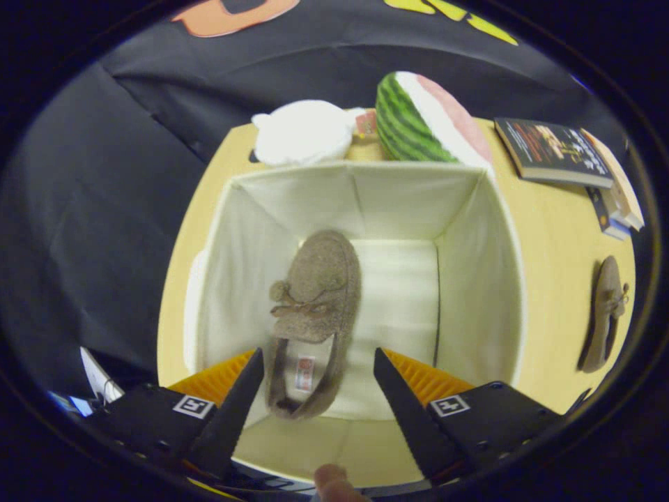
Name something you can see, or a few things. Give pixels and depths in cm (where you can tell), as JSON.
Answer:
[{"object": "table", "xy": [557, 237]}, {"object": "watermelon-slice cushion", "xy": [424, 118], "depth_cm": 20.2}, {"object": "open cream fabric storage box", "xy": [488, 279], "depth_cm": 13.1}]

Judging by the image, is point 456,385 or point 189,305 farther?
point 189,305

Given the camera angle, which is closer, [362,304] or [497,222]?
[497,222]

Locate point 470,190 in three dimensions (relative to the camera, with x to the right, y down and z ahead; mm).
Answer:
(102, -52, 141)

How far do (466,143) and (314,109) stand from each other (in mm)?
220

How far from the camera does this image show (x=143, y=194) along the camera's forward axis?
51.8 cm

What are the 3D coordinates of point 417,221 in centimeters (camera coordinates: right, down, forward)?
(8.2, -3.4, 21.2)

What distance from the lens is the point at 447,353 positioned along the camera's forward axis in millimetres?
186

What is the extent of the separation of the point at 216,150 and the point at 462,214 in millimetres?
792

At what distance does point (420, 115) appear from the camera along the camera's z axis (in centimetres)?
20.4

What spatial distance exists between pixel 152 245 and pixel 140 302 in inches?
10.12

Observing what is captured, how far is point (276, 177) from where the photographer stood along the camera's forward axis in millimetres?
152

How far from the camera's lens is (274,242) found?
215 mm

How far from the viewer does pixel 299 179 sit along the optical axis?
15.6 cm

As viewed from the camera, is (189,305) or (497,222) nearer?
(497,222)

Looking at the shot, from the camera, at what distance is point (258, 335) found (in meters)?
0.174

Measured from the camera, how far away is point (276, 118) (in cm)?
26.6

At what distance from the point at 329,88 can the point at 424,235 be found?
502mm
